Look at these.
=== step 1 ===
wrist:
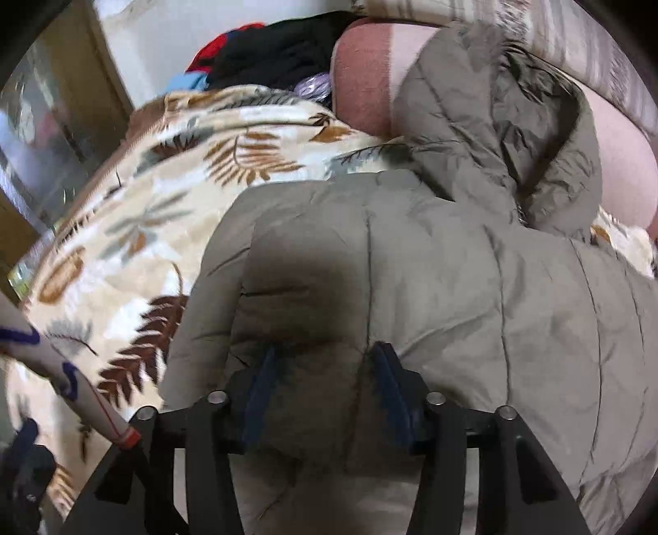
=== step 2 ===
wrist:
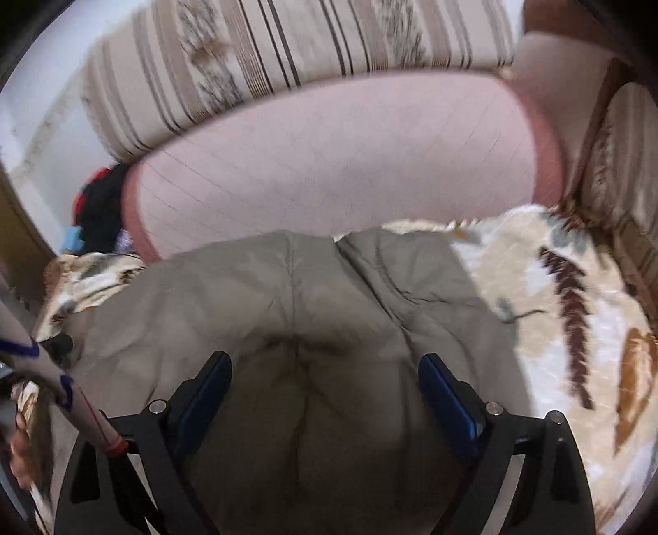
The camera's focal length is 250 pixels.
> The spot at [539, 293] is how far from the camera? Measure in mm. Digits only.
205
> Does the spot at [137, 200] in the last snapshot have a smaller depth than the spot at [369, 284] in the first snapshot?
No
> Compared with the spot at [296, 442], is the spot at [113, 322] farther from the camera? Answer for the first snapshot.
Yes
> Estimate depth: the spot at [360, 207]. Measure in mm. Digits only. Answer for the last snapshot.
317
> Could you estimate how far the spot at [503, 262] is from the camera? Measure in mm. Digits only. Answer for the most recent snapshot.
248
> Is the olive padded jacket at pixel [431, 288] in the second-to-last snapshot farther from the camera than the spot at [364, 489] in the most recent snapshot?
Yes
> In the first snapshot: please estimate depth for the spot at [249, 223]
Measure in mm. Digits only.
153
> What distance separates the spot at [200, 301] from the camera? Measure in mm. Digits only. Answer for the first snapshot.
135
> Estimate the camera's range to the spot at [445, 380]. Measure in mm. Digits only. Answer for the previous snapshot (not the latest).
95
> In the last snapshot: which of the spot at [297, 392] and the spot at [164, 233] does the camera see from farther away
spot at [164, 233]
